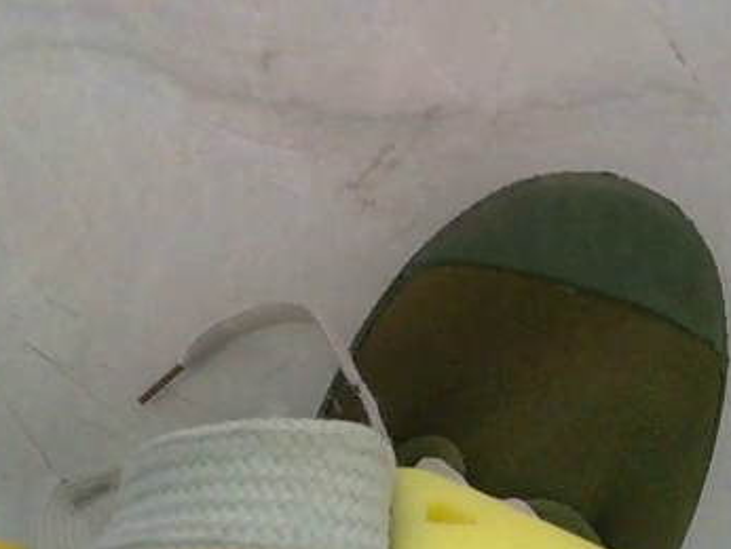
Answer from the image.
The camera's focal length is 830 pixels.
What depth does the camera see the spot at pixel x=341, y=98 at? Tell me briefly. The spot at pixel x=341, y=98 has a depth from the camera of 29 centimeters.
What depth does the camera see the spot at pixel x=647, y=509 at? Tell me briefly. The spot at pixel x=647, y=509 has a depth from the camera of 21 centimeters.
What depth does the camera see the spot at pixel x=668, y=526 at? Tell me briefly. The spot at pixel x=668, y=526 has a depth from the camera of 21 centimeters.
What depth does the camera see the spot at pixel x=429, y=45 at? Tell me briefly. The spot at pixel x=429, y=45 has a depth from the camera of 29 centimeters.
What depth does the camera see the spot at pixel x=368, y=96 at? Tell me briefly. The spot at pixel x=368, y=96 has a depth from the camera of 29 centimeters.
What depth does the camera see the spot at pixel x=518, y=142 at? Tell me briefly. The spot at pixel x=518, y=142 has a depth from the camera of 28 centimeters.
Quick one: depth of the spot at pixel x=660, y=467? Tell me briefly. Measured from the camera, the spot at pixel x=660, y=467 is 21 centimeters away.
